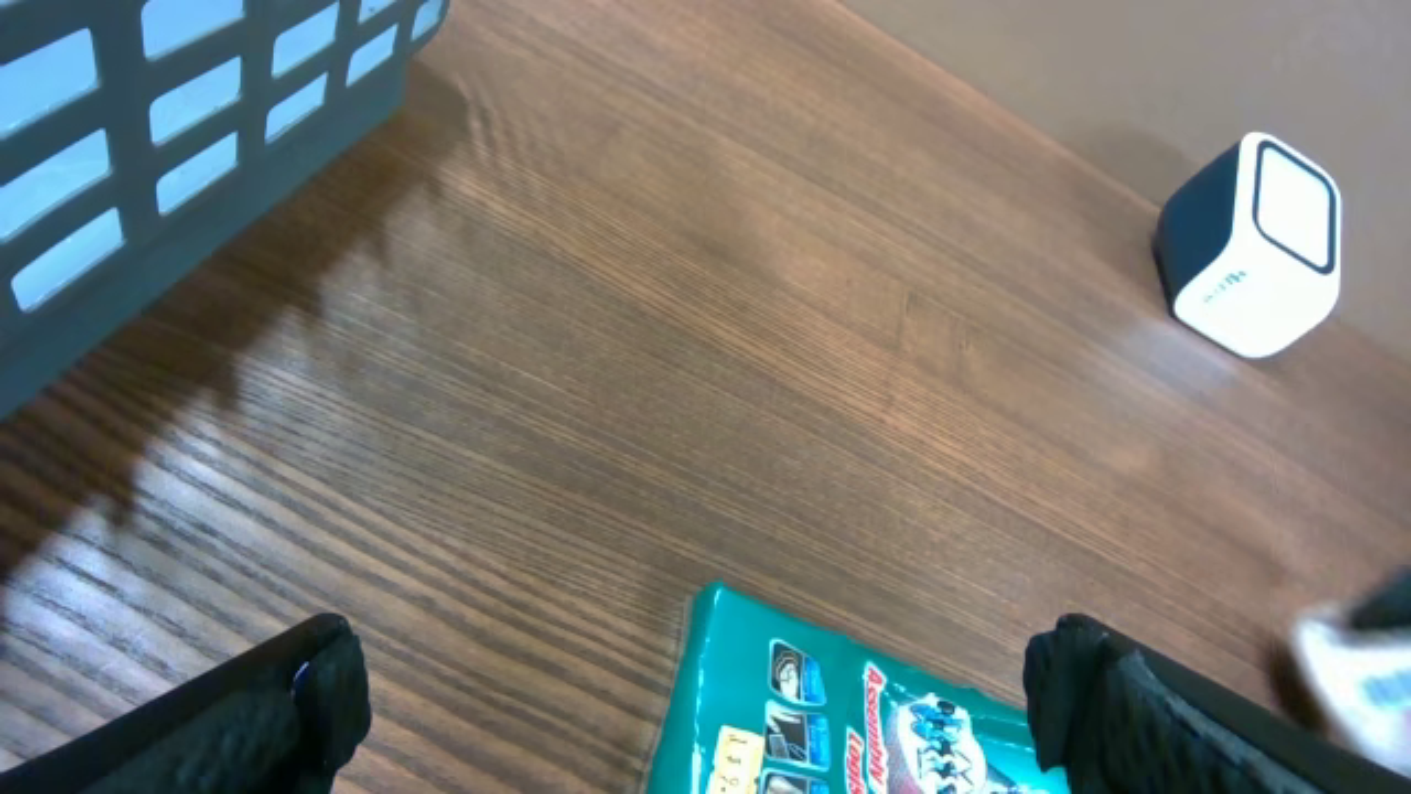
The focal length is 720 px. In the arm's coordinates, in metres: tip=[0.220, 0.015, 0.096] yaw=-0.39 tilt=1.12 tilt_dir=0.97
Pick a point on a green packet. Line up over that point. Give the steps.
Green packet: at (805, 715)
Spot straight below the gripper: (524, 768)
Error right in the picture: about 0.071 m
Error up in the picture: about 0.015 m
Picture right, in the arm's axes = (cos(yaw), sin(yaw)) = (cos(-0.39), sin(-0.39)) = (0.925, -0.380)
Picture up, in the arm's axes = (-sin(yaw), cos(yaw)) = (0.380, 0.925)
Move = error right * picture right + error up * picture up = 0.071 * (0.925, -0.380) + 0.015 * (0.380, 0.925) = (0.071, -0.013) m
Target = tip + move = (0.220, 0.015) + (0.071, -0.013) = (0.291, 0.002) m
Distance to move = sqrt(0.071^2 + (-0.013)^2) = 0.072 m
Lined up before the move (within 0.02 m)? 0.072 >= 0.02, so no
